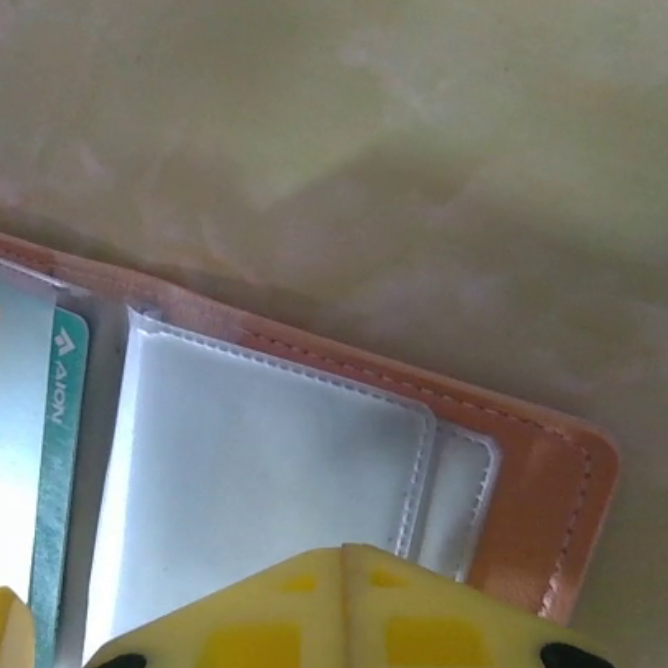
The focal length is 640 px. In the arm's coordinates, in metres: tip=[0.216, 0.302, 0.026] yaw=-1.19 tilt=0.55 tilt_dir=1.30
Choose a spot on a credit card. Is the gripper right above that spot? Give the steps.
Credit card: pixel (70, 340)
Going straight down, the gripper lands at: (366, 551)
Gap right in the image ≈ -0.057 m
Gap up in the image ≈ 0.033 m
Image right, in the arm's axes = (cos(yaw), sin(yaw)) = (cos(-1.19), sin(-1.19)) = (0.372, -0.928)
Image up, in the arm's axes = (-sin(yaw), cos(yaw)) = (0.928, 0.372)
Move = gap right × image right + gap up × image up = -0.057 × (0.372, -0.928) + 0.033 × (0.928, 0.372) = (0.009, 0.065) m
Goal = tip + move = (0.216, 0.302) + (0.009, 0.065) = (0.225, 0.367) m
Length of the move = √(0.009² + 0.065²) = 0.066 m
Lined up (within 0.02 m)? 0.066 ≥ 0.02, so no
